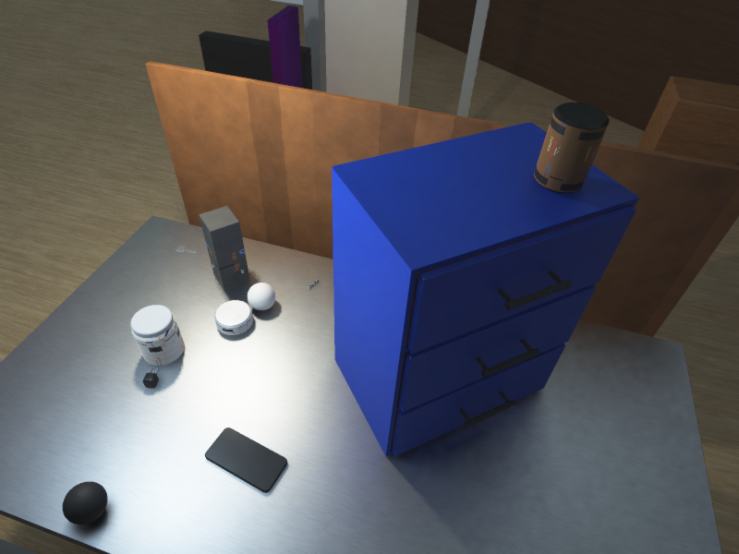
- How far back from the lens is point (335, 258)? [centimeters] Reply in plain English.
- Around 87.4cm.
- The ball seen at (261, 296) vs the phone seen at (247, 459): is the first one nearer the camera?
- No.
- From where this photo was taken, how far away is the jar seen at (157, 334)? [centimeters] Reply in plain English.
- Approximately 100.9cm.
- Tell me the distance from the viewpoint to the can seen at (570, 147). [centimeters] Reply in plain English.
- Around 67.7cm.
- Which one is closer up, point (295, 72) or point (235, 419)? Reply in plain English.
- Should be point (235, 419).
- Estimate the camera's range to point (381, 109). [centimeters] Reply in plain English.
- I'd estimate 117.4cm.
- Please tell me the depth of point (263, 465) as seen from the camera. [centimeters] Reply in plain English.
- The camera is 91.9cm from point (263, 465).
- Who is nearer to the camera, point (312, 228) or point (542, 311)? Reply in plain English.
- Point (542, 311) is closer to the camera.
